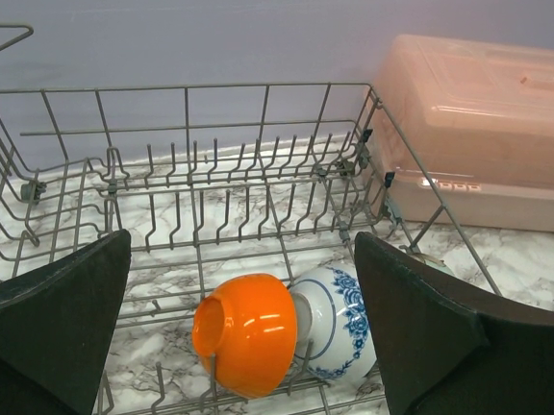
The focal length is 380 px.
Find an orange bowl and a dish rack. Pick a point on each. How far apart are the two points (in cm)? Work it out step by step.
Orange bowl: pixel (246, 322), depth ≈ 32.4 cm
Dish rack: pixel (214, 197), depth ≈ 58.4 cm
Difference across the image ≈ 12.0 cm
Depth difference = 58.4 − 32.4 = 26.0 cm
Total distance = √(difference across the image² + depth difference²) = √(12.0² + 26.0²) = 28.6 cm
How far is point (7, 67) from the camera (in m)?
0.449
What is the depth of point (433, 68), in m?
0.479
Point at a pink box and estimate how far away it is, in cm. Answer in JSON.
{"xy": [477, 107], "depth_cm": 43.7}
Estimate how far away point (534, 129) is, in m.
0.439
